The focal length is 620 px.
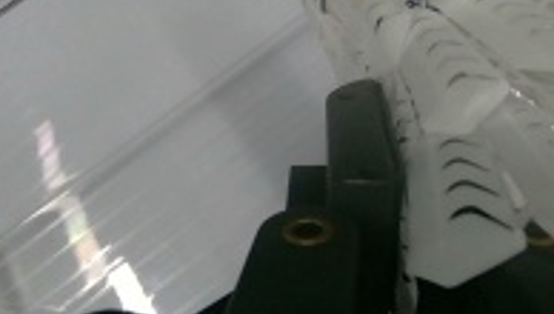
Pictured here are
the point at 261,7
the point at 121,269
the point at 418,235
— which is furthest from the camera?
the point at 261,7

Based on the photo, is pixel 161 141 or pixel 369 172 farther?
pixel 161 141

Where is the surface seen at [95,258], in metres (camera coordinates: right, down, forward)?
(-0.059, 0.033, 0.212)

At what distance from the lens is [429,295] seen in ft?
0.24

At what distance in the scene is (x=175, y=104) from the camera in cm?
22.5

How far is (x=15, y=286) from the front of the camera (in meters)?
0.22

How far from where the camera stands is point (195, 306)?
195 millimetres

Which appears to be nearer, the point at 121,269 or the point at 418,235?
the point at 418,235

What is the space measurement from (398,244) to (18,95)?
0.682ft

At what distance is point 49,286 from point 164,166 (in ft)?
0.17

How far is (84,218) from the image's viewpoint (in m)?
0.22

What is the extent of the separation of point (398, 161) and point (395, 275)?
1.5 centimetres

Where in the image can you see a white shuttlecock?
[475,47]

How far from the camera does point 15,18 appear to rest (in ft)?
0.87

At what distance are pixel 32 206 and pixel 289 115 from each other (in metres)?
0.10

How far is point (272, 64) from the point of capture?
0.718ft

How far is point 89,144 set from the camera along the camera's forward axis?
23.0cm

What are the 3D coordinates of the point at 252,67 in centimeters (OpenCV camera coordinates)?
(-0.8, -3.2, 22.1)
